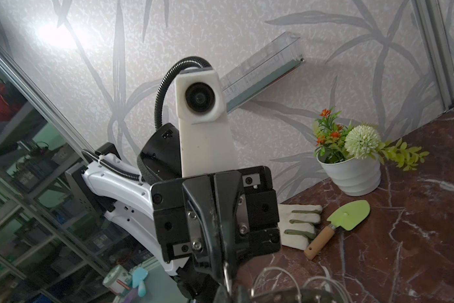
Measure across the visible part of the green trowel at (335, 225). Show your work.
Actual size ≈ 17.7 cm
Edges: (307, 247), (367, 202)
Apparent size = √((367 - 307)² + (247 - 202)²) = 75 px
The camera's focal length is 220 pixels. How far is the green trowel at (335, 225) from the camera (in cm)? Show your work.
Depth = focal length × actual size / apparent size = 220 × 17.7 / 75 = 51.9 cm
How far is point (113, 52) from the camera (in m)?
0.650
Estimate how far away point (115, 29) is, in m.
0.624
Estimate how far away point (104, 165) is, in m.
0.397
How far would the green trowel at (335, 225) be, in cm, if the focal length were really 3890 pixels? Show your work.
Depth = focal length × actual size / apparent size = 3890 × 17.7 / 75 = 918.0 cm
